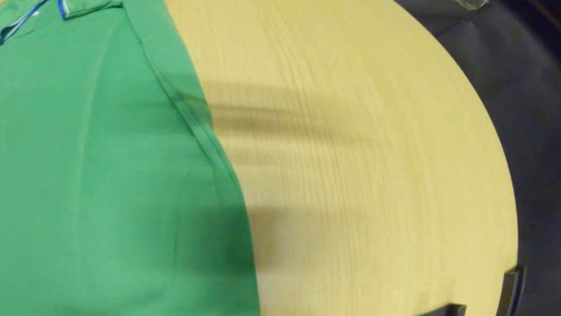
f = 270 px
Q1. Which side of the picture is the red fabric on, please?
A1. The fabric is green, on the left.

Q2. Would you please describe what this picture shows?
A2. A piece of green fabric with a seam and some blue trim lies on a light, wood-grained tabletop with a curved edge, with a dark area beyond it.

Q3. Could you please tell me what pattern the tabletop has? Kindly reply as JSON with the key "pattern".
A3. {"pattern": "wood grain"}

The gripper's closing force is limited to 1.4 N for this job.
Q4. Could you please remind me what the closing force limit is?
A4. 1.4 N

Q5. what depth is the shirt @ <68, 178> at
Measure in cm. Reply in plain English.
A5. Seen from the camera, the shirt @ <68, 178> lies at a depth of 10.9 centimeters.

